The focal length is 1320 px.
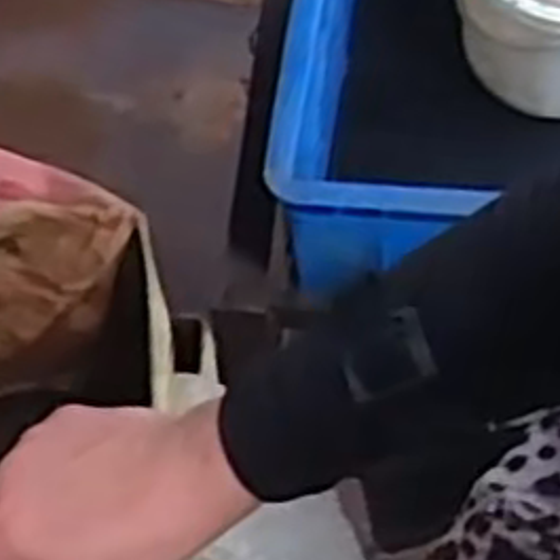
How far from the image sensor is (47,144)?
5.761 ft

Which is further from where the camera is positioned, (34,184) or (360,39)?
(360,39)

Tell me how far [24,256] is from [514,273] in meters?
0.279

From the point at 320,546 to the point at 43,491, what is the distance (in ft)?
0.778

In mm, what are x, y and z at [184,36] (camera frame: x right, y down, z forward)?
(-133, -341, 1834)

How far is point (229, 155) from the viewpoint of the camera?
1799 mm

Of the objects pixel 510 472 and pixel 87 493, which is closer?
pixel 510 472

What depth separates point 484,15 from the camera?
2.842 ft

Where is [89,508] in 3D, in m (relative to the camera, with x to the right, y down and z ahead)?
(-0.076, 0.090, 0.525)

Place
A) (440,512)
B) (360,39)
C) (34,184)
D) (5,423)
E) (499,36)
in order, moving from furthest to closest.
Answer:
(360,39) > (499,36) > (5,423) > (34,184) > (440,512)

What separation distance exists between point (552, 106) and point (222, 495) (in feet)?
1.655

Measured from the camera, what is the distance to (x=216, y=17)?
1.830 metres

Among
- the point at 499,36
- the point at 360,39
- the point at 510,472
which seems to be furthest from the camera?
the point at 360,39

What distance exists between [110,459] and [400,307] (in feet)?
0.436

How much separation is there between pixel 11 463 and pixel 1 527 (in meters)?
0.026

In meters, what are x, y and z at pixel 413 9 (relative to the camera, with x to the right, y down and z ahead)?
(0.106, -0.215, 1.043)

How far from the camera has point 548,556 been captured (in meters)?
0.344

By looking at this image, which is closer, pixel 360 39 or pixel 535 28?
pixel 535 28

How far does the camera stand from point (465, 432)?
505 mm

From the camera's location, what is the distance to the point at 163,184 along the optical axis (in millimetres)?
1769

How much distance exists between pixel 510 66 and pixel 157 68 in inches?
40.02

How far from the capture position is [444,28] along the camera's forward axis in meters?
1.042

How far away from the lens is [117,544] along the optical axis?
20.66 inches
